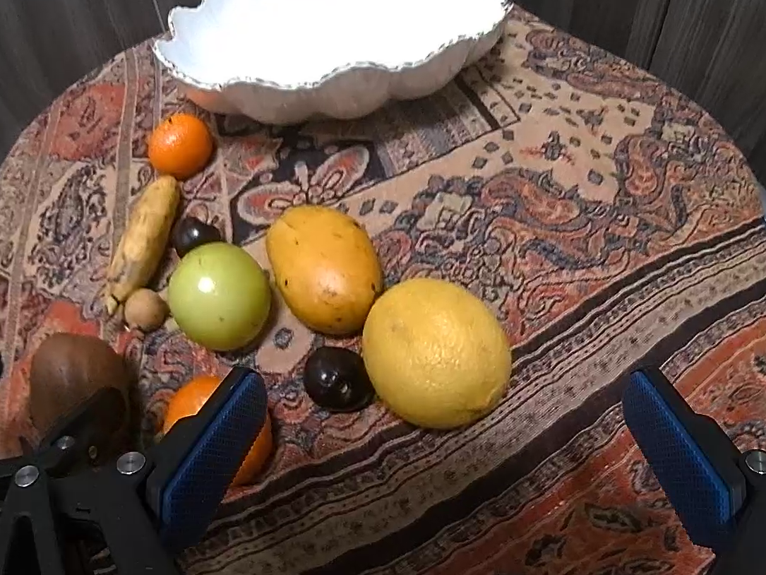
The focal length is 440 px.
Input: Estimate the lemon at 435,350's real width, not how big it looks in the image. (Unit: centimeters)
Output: 5.1 cm.
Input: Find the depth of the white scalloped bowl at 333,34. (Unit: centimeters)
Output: 36.1 cm.
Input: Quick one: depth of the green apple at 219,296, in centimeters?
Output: 16.5 cm.
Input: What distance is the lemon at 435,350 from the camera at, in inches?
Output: 5.6 in.
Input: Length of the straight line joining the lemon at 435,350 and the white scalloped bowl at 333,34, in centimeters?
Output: 33.0 cm.
